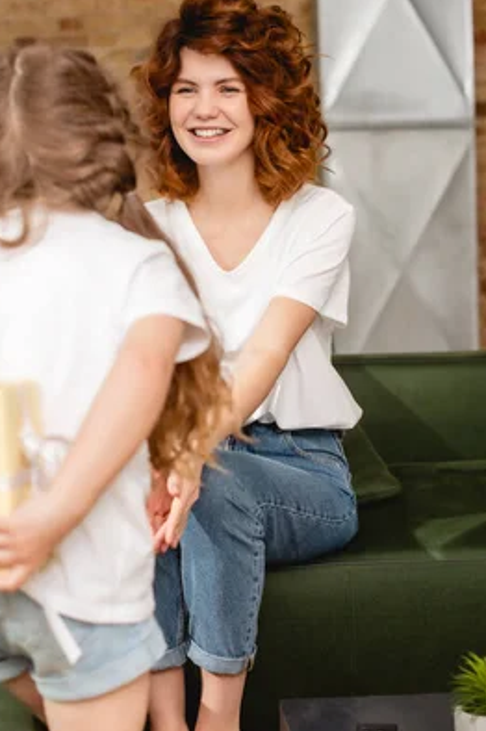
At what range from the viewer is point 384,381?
3214 millimetres

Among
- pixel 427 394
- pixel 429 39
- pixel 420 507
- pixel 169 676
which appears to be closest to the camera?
pixel 169 676

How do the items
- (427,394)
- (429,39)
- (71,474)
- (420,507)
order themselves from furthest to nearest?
(429,39), (427,394), (420,507), (71,474)

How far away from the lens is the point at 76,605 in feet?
4.49

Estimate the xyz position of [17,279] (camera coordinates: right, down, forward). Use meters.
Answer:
(-0.23, -0.09, 1.38)

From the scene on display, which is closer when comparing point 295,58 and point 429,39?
point 295,58

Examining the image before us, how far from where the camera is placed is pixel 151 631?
1440 millimetres

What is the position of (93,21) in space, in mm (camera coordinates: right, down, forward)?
(-674, -1550, 6115)

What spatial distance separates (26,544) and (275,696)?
44.8 inches

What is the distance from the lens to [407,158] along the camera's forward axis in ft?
18.5

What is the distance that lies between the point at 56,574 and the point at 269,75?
48.3 inches

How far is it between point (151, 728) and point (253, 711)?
19 centimetres

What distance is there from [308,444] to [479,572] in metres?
0.37

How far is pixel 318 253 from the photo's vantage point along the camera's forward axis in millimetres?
2345

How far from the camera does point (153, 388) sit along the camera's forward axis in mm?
1359

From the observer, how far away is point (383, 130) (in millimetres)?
5622

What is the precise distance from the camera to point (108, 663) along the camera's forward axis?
139 cm

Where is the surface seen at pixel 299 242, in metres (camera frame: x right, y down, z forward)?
(0.10, -0.22, 2.38)

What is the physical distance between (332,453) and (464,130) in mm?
3511

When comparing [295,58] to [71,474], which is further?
[295,58]

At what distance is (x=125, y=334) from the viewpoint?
1372mm

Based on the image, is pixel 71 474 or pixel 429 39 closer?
pixel 71 474

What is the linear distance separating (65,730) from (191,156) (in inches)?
48.1
